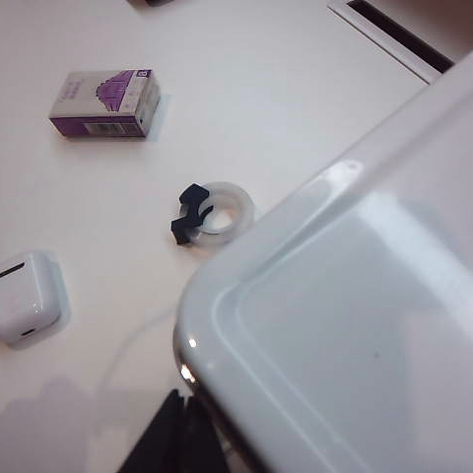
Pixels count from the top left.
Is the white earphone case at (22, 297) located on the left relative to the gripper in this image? yes
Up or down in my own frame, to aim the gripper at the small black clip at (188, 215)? down
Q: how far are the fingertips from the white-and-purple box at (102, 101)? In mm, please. 306 mm
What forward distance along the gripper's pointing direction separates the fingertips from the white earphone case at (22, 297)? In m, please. 0.148 m
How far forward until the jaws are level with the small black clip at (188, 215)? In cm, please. 19.0 cm
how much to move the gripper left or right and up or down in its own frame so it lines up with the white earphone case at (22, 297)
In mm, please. 119 mm to the left, then 92 mm down
